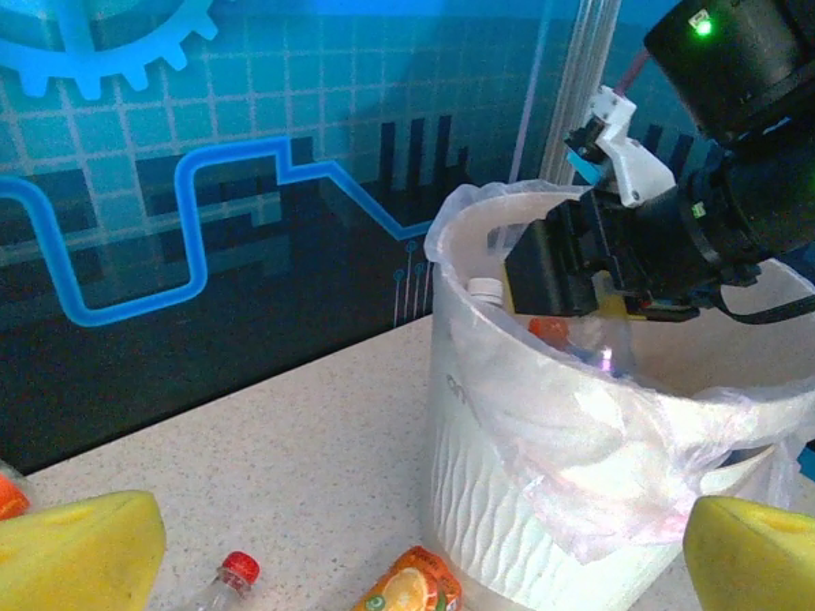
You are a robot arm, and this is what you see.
> If you edit the photo so the thin plastic liner located at (620, 471) and the red-capped bottle located at (205, 607) trade places, would the thin plastic liner located at (620, 471) then be on the left or right of the red-capped bottle located at (205, 607)?
(1) left (2) right
1
> A robot ignoring depth compares the image sizes of the orange-labelled bottle located at (393, 607) and the thin plastic liner located at (620, 471). Would it underestimate or overestimate the true size of the orange-labelled bottle located at (393, 607) relative to the thin plastic liner located at (620, 471)?
(1) overestimate (2) underestimate
2
> Shifting the thin plastic liner located at (620, 471) which way, right or left in the camera view, would widen the horizontal gap between it and the orange-labelled bottle located at (393, 607)?
(1) right (2) left
1
> If the robot collected items in top-down order as shown in the photo, which of the orange-labelled bottle located at (393, 607) or the thin plastic liner located at (620, 471) would be collected later?
(1) the orange-labelled bottle (2) the thin plastic liner
1
> Imagine walking toward the camera from a point far beyond both objects along its line of sight. Which would you reach first, the thin plastic liner located at (620, 471) or the red-capped bottle located at (205, 607)?
(1) the thin plastic liner (2) the red-capped bottle
2
> To put a marker next to the red-capped bottle located at (205, 607) on the side farthest from the orange-labelled bottle located at (393, 607), should it go on the left or right of the red-capped bottle located at (205, 607) in the photo?
(1) left (2) right
1
